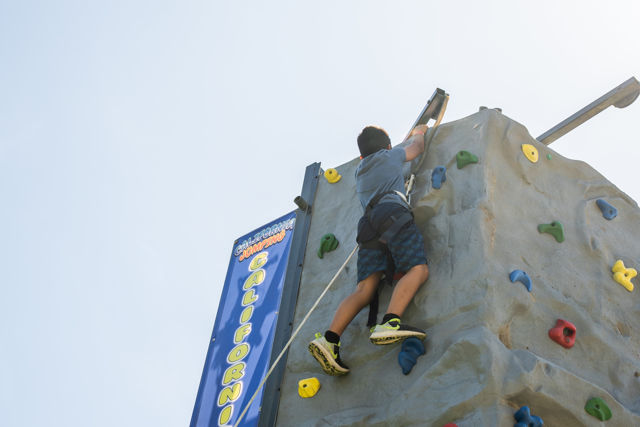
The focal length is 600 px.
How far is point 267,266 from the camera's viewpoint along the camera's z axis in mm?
5107

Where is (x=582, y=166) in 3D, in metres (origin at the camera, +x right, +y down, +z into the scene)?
(2.09, -0.38, 4.75)

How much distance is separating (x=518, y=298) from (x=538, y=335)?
25 cm

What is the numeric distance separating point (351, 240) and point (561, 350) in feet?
5.50

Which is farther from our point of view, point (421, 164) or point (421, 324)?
point (421, 164)

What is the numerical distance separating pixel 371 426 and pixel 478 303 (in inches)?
35.1

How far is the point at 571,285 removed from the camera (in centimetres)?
391

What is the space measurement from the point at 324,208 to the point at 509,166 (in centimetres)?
157

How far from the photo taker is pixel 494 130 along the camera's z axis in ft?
14.3

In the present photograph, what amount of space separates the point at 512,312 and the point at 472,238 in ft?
1.68

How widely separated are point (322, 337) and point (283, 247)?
62.6 inches

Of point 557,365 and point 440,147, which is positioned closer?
point 557,365

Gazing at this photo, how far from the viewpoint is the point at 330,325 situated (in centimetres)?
371

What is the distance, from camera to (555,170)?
4.60 meters

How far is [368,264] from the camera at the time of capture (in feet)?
12.6

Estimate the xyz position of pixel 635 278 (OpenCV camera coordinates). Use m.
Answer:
(2.27, 0.47, 4.27)

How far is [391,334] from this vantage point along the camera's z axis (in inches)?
128

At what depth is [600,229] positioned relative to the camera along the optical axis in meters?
4.46

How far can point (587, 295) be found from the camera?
3.92 m

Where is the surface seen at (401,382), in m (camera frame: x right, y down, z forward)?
(0.45, 0.94, 3.34)
